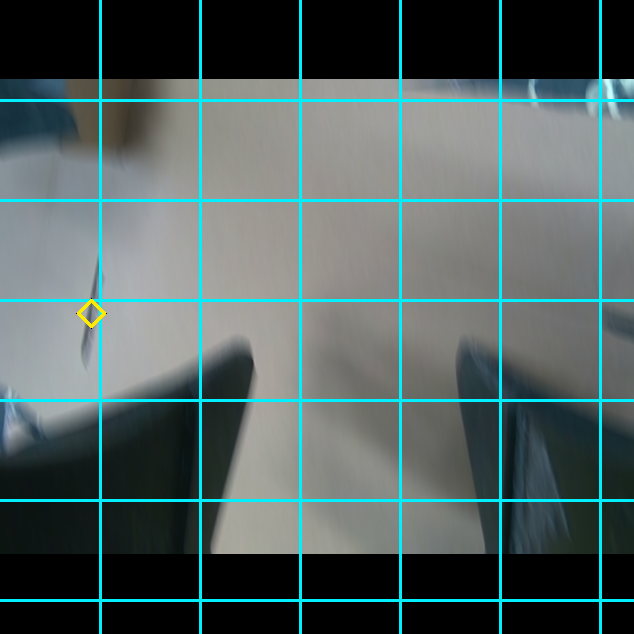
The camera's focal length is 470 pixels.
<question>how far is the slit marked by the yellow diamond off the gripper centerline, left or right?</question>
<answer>Left by 0.159m.</answer>
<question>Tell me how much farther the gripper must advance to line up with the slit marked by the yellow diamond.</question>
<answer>0.090m.</answer>
